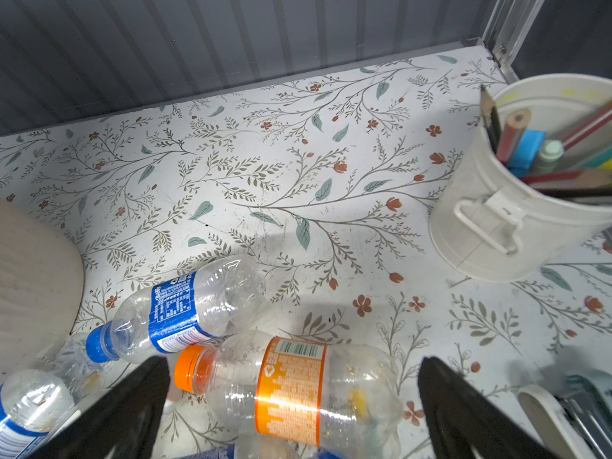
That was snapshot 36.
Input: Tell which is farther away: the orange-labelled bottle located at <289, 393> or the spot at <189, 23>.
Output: the spot at <189, 23>
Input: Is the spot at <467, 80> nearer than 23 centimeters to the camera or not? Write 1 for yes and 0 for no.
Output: 0
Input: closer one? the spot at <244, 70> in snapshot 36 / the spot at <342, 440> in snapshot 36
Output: the spot at <342, 440> in snapshot 36
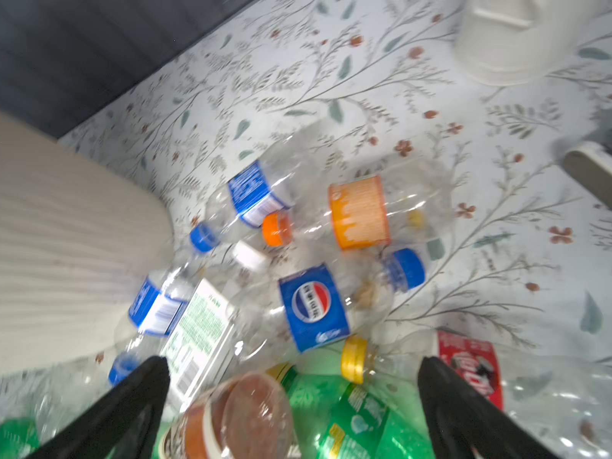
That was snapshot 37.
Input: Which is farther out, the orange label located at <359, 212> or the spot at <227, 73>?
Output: the spot at <227, 73>
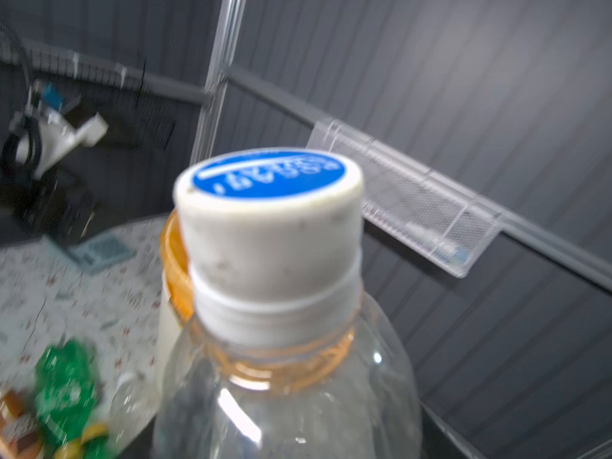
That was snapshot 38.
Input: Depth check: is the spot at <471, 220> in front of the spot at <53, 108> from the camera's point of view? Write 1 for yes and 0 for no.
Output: 0
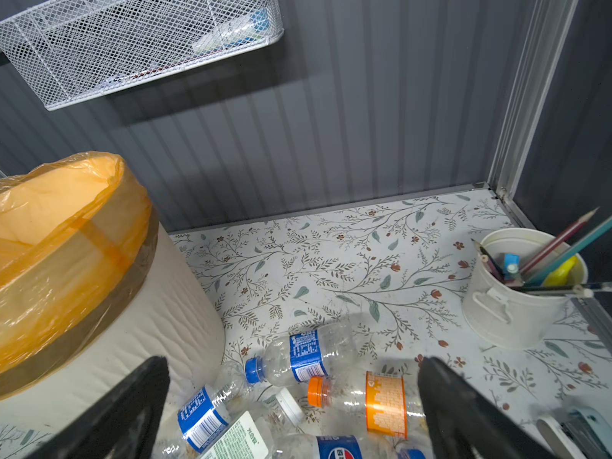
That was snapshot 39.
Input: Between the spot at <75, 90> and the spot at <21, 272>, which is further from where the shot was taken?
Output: the spot at <75, 90>
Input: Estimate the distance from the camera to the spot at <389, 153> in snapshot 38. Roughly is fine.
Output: 58 centimeters
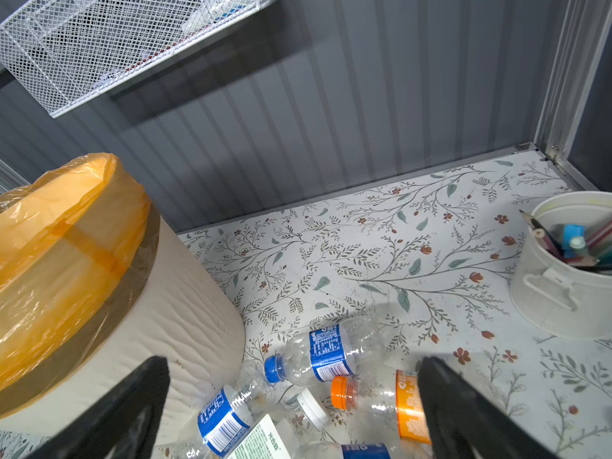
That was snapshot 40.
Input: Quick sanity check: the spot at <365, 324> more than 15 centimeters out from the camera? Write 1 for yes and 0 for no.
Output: 1
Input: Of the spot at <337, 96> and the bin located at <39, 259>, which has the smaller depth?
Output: the bin located at <39, 259>
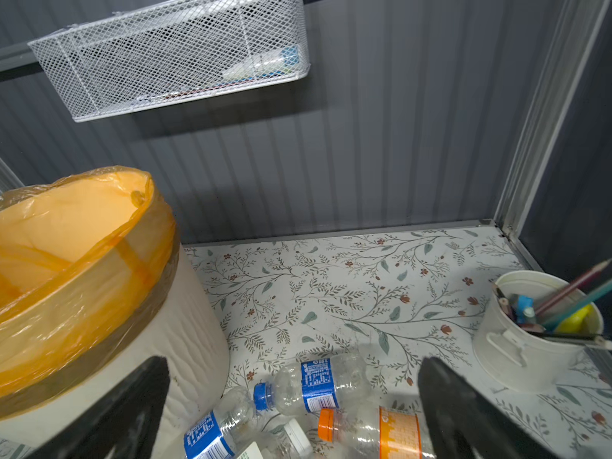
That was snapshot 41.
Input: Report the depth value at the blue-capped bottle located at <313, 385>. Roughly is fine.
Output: 34 centimeters
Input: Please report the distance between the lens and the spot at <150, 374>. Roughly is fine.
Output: 8 centimeters
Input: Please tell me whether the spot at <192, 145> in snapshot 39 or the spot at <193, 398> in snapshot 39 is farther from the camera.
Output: the spot at <192, 145> in snapshot 39
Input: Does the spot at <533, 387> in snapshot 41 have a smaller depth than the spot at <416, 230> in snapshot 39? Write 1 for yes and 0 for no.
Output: 1
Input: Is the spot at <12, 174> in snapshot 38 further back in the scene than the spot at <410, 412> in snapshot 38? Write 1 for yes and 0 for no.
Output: 1
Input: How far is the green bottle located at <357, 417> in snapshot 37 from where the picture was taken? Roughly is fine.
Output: 18 centimeters
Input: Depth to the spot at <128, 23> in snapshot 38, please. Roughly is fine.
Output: 54 centimeters
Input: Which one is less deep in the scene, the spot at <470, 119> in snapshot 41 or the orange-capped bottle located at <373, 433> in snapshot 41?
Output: the orange-capped bottle located at <373, 433> in snapshot 41
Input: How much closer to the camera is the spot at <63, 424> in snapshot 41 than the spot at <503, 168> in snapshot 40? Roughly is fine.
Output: 24 centimeters
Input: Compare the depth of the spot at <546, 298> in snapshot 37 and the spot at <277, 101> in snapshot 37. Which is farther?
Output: the spot at <277, 101> in snapshot 37
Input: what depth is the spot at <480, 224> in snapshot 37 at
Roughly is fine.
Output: 22 centimeters
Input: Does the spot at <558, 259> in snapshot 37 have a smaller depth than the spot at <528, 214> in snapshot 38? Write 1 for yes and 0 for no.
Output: 1
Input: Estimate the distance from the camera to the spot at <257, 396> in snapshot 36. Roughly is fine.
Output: 16 centimeters
